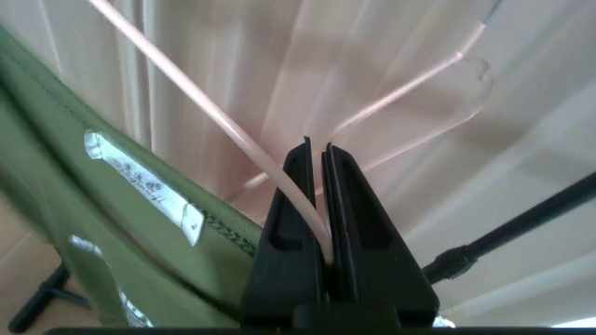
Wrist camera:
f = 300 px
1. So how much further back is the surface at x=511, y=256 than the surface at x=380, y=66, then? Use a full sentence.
Along the depth axis, the surface at x=511, y=256 lies beyond the surface at x=380, y=66 by 25.4 centimetres.
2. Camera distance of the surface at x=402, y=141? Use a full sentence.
The distance from the camera to the surface at x=402, y=141 is 68.9 centimetres.
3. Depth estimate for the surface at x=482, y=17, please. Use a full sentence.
The camera sees the surface at x=482, y=17 at a depth of 46.1 centimetres.
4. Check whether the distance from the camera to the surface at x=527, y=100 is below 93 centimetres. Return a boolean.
True
